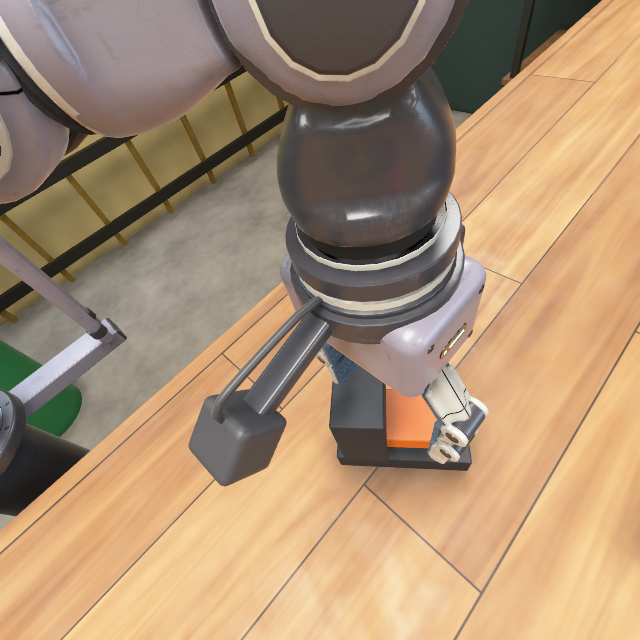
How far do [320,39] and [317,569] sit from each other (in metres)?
0.39

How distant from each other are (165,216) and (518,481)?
247.0 centimetres

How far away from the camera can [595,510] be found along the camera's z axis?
321 mm

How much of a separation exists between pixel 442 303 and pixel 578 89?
2.940 feet

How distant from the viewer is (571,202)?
0.55 metres

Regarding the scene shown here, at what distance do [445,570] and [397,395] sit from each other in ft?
0.52

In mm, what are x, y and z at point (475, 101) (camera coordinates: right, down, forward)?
(990, -1391, 2266)

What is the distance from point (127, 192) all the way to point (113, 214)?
156 mm

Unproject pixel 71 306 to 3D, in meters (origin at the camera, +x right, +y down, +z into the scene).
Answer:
(-0.330, -0.018, 0.473)

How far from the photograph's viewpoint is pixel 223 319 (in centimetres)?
170.5

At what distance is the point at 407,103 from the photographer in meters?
0.08

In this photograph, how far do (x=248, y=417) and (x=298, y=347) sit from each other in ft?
0.10

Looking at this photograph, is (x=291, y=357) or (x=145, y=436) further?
(x=145, y=436)

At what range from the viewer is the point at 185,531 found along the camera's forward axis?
0.38m

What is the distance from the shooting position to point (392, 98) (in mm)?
79

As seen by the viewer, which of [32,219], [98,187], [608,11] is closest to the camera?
[608,11]

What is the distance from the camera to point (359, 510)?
0.36m

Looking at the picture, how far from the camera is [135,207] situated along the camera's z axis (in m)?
2.06

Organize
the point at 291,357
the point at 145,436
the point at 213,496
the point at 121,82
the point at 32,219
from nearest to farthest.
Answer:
the point at 121,82
the point at 291,357
the point at 213,496
the point at 145,436
the point at 32,219

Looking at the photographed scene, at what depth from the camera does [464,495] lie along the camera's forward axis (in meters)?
0.35

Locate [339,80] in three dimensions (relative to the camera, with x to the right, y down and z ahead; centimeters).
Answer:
(0.4, -4.7, 7.1)

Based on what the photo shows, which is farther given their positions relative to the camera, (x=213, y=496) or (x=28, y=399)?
(x=28, y=399)

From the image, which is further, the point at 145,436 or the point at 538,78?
the point at 538,78
